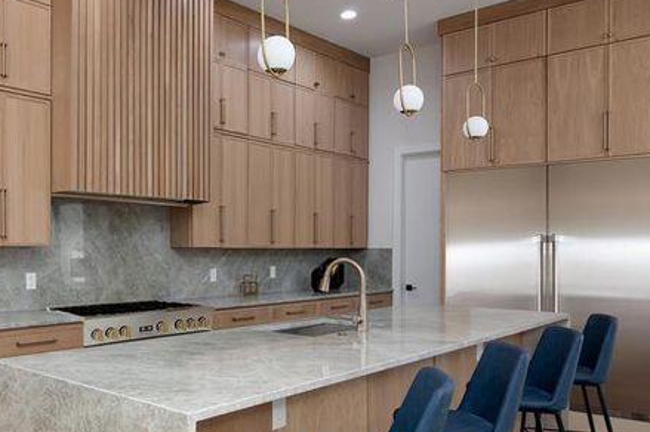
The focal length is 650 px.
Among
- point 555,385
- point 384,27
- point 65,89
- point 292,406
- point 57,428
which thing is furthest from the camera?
point 384,27

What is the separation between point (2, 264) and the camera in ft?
12.8

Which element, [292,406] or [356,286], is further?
[356,286]

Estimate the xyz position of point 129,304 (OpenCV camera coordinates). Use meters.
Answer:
(-1.44, 0.65, 4.59)

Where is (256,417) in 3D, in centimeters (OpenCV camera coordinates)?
(-24, 71, 224)

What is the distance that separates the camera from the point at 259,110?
5.74 metres

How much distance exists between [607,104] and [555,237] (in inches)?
41.3

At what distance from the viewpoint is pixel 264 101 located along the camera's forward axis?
5787mm

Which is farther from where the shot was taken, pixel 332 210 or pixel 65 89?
pixel 332 210

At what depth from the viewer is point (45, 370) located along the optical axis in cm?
205

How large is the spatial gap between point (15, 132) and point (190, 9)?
168cm

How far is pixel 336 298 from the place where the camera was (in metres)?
6.07

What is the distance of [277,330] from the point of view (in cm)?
324

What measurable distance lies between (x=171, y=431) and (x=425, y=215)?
5417mm

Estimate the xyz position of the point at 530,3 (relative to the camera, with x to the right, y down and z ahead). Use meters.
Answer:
(1.58, -1.69, 5.76)

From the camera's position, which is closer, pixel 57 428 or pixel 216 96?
pixel 57 428

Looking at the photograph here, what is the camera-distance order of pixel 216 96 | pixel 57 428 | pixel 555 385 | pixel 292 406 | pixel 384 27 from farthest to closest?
pixel 384 27, pixel 216 96, pixel 555 385, pixel 292 406, pixel 57 428

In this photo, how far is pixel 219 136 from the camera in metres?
5.33

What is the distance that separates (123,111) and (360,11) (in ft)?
8.18

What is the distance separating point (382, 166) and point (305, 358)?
15.9 ft

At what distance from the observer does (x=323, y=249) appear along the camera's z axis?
22.6 feet

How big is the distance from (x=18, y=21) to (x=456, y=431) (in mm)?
3299

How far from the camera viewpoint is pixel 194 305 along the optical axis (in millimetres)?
4753
